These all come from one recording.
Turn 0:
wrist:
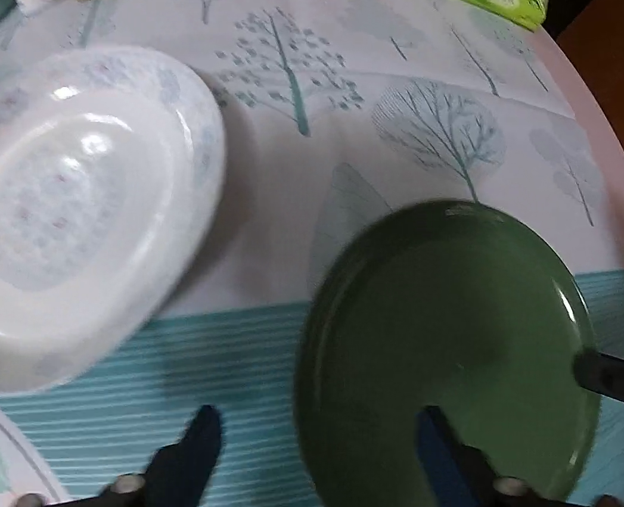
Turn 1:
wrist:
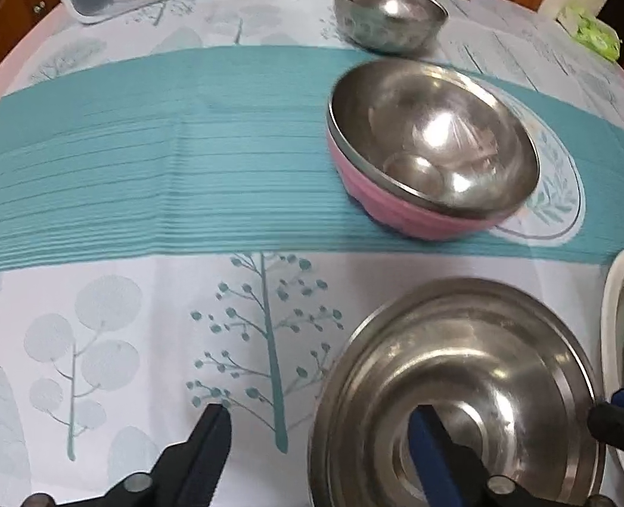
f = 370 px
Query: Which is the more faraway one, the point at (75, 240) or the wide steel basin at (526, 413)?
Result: point at (75, 240)
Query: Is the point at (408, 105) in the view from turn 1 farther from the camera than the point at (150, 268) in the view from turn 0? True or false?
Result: true
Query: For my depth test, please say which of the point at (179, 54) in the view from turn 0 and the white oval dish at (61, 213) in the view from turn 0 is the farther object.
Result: point at (179, 54) in the view from turn 0
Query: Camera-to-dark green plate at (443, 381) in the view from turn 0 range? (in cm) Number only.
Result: 15.1
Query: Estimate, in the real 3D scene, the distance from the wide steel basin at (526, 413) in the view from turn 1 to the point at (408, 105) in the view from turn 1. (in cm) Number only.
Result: 19.1
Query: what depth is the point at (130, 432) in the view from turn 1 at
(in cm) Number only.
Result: 15.2
